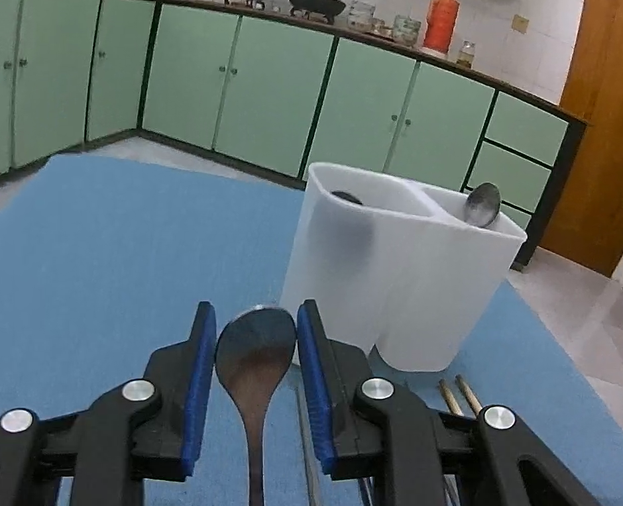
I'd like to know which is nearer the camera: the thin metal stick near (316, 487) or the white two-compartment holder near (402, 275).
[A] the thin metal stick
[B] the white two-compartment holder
A
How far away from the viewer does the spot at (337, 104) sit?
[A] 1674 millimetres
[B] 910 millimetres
A
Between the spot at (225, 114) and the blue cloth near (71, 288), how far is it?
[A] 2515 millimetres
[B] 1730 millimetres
B
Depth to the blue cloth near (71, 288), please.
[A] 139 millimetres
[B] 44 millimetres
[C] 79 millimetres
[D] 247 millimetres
D
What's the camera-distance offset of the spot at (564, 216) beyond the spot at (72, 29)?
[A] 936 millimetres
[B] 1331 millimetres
A
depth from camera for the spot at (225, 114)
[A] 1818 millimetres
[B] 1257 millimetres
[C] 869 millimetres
A
